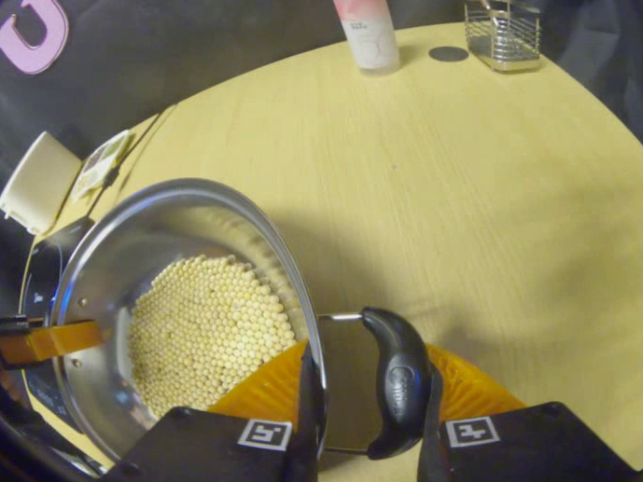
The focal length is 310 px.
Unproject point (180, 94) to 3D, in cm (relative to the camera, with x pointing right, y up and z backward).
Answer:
(-30.1, 32.8, -49.5)

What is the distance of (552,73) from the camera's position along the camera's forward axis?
0.757 feet

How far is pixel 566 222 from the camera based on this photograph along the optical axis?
0.169 m

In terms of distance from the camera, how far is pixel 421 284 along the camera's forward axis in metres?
0.196

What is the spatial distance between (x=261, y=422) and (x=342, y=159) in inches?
9.99

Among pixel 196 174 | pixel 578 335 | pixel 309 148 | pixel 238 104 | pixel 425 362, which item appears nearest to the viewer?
pixel 425 362

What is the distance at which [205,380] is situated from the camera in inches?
8.15

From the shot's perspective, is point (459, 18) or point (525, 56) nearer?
point (525, 56)

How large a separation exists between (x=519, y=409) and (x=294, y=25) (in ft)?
1.877

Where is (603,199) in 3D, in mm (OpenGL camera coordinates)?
(227, 34, -161)

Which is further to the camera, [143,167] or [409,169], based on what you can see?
[143,167]

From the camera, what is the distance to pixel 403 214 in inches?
8.88

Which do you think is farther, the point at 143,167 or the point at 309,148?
the point at 143,167

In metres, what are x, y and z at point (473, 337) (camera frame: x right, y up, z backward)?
(0.095, -0.073, -0.167)

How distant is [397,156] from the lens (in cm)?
25.4

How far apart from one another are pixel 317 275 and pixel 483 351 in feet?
0.443

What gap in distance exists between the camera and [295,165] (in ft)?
0.965

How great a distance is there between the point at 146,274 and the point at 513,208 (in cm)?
33.3

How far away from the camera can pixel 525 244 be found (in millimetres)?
178

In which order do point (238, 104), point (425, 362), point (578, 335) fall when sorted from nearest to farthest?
point (425, 362) → point (578, 335) → point (238, 104)

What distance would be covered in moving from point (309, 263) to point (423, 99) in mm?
233

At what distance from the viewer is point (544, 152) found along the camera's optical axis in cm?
19.9

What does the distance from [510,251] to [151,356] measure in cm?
32.4
